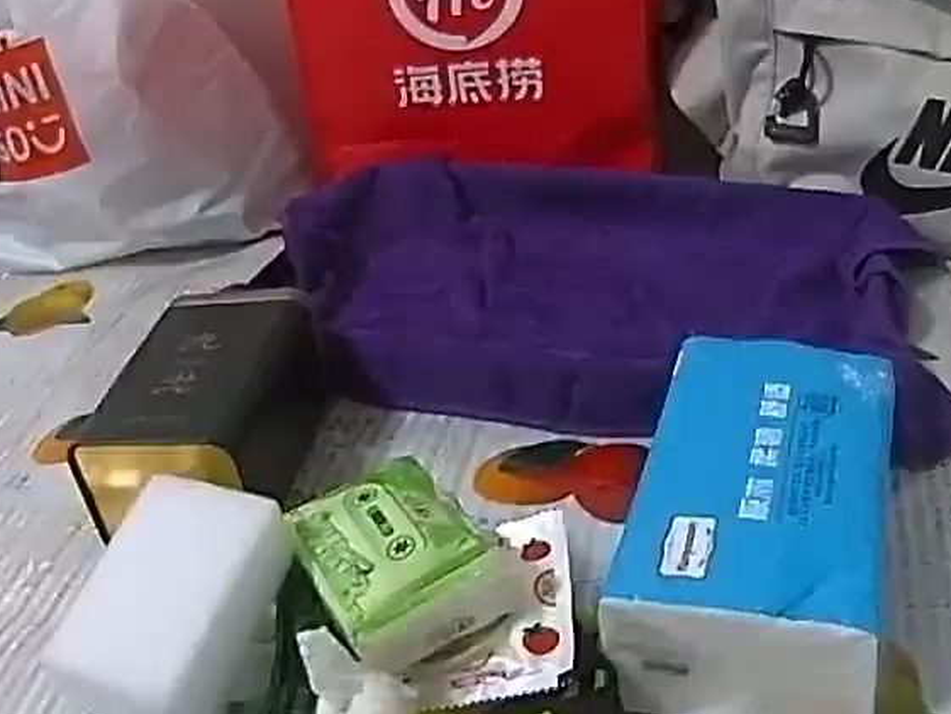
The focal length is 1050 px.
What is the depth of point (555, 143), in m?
0.646
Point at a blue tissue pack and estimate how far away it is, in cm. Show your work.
Pixel: (743, 585)
Opposite edges: (628, 521), (884, 547)
Apparent span = √((884 - 628)² + (547 - 521)²) = 257 px
Real span ≈ 8.4 cm
Depth = focal length × real span / apparent span = 1050 × 8.4 / 257 = 34.3 cm
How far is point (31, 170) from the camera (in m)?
0.589
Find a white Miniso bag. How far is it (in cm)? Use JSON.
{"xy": [104, 126], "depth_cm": 57.0}
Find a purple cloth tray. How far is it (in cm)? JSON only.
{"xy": [499, 294], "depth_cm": 57.4}
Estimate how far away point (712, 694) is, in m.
0.335
